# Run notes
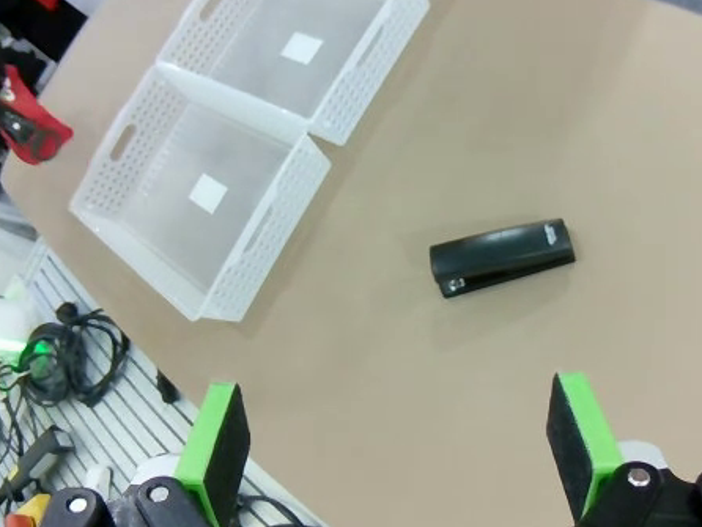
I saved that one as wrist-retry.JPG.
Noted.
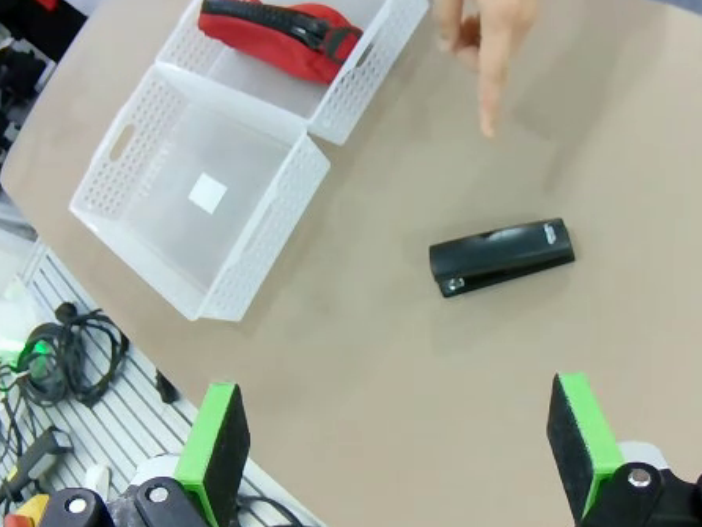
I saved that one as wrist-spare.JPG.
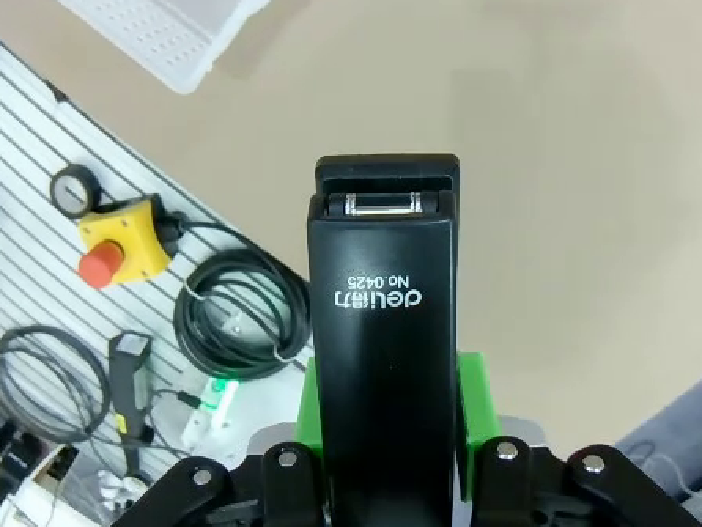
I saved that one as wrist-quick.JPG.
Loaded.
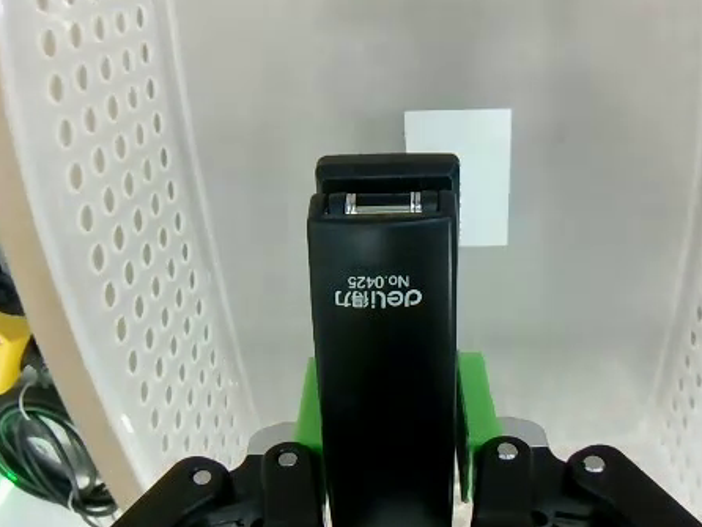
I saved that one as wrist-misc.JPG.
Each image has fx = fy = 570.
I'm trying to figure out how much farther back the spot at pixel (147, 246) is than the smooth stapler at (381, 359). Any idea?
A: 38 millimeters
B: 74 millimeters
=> B
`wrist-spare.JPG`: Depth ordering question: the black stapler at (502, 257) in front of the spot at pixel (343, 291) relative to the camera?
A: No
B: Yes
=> B
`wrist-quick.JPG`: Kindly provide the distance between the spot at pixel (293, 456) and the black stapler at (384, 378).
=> 25 millimeters
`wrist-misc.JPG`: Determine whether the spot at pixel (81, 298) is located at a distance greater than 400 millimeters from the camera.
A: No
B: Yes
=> A
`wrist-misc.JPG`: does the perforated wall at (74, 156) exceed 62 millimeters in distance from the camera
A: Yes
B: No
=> A
